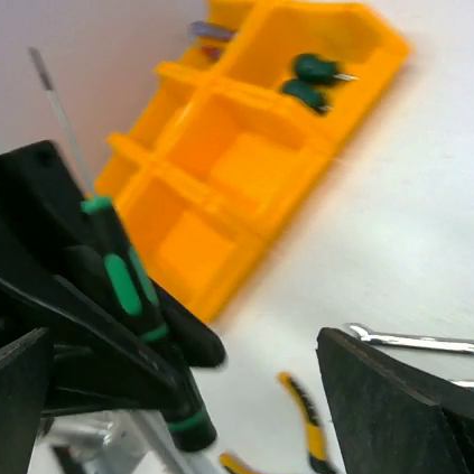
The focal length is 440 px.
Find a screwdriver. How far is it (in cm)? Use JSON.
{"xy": [192, 430], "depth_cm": 14.3}
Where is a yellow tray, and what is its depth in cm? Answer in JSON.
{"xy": [220, 161], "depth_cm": 57.9}
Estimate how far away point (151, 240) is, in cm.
58.4
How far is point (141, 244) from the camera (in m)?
0.579
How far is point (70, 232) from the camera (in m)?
0.176
